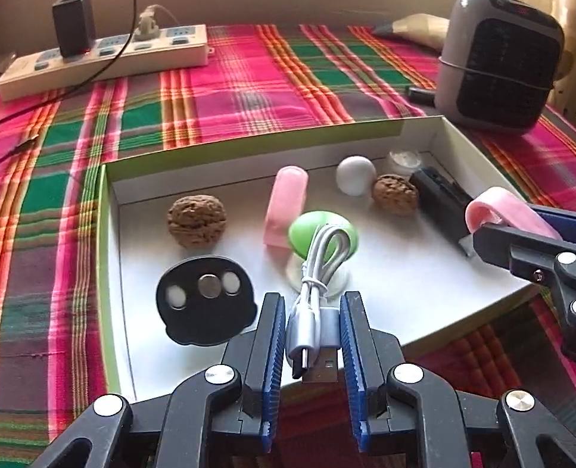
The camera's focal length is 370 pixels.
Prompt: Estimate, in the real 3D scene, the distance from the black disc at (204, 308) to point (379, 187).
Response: The distance is about 12.6 cm.

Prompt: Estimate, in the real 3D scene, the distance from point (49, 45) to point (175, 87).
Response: The distance is about 32.9 cm.

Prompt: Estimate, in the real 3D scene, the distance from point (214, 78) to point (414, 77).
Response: The distance is about 22.9 cm.

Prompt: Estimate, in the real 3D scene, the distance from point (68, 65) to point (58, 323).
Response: The distance is about 29.1 cm.

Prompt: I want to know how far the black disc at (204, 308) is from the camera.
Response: That's 15.9 cm.

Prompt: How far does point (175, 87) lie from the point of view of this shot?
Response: Somewhere near 32.2 cm.

